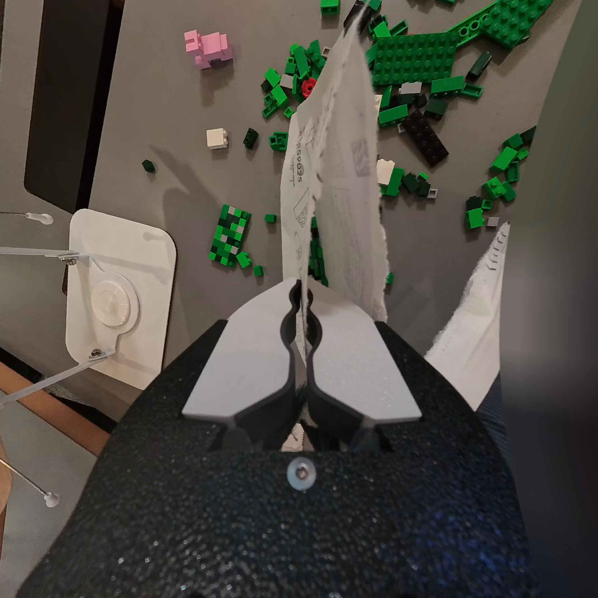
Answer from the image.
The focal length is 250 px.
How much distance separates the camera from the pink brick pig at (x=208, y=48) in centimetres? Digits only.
24.7

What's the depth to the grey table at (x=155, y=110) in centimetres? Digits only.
28.7

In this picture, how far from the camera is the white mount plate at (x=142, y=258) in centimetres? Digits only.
32.1

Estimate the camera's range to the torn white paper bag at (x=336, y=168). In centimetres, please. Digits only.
9.6

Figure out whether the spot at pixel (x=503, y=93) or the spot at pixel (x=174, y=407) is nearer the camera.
spot at pixel (x=174, y=407)

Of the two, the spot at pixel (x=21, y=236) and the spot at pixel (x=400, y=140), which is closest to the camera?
spot at pixel (x=400, y=140)

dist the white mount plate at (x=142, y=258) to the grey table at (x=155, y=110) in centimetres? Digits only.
17.2

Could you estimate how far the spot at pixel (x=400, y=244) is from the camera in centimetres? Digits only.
24.8

